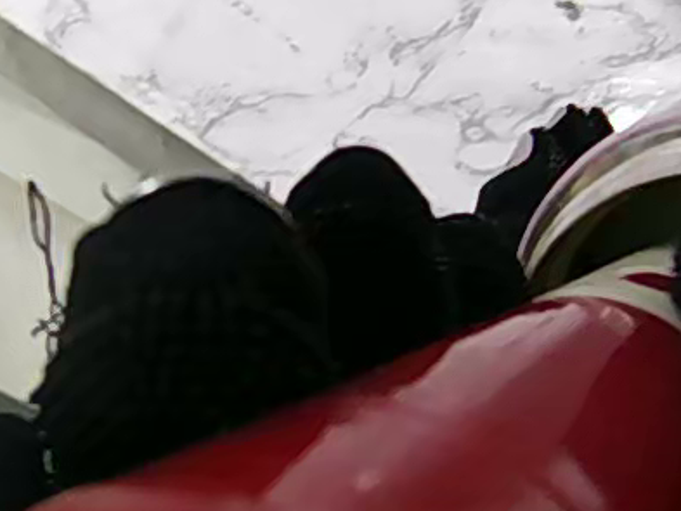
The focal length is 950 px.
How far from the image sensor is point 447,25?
0.417 m

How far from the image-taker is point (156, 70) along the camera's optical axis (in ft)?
1.711

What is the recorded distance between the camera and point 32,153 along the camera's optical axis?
67.9cm

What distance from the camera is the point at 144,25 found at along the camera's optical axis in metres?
0.479

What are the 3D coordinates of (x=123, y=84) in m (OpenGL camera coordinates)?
(-0.126, 0.099, -0.549)

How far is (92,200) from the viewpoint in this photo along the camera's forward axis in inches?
28.44

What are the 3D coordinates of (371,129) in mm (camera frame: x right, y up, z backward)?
(17, 70, -531)

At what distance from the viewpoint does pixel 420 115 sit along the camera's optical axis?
0.505 metres

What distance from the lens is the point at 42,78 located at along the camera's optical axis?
664 millimetres

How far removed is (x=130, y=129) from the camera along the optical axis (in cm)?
71.7

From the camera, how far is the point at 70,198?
27.95 inches
